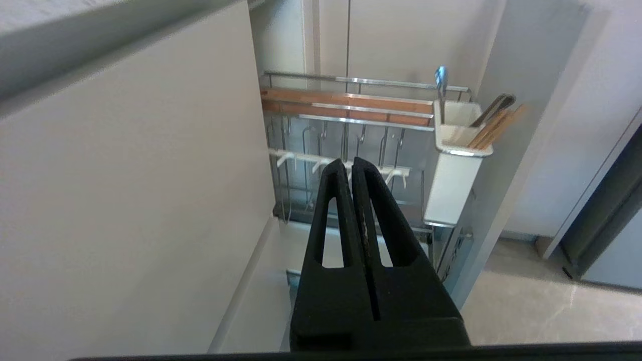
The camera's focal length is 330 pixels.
The white utensil cup at (453, 171) lies at a distance from pixel (557, 317) of about 678 millimetres.
The white utensil cup at (453, 171) is at a depth of 503 millimetres.
Pixel (399, 63) has a depth from the camera of 733 millimetres.
Relative to the camera, pixel (557, 317) sits at a depth of 866 millimetres.
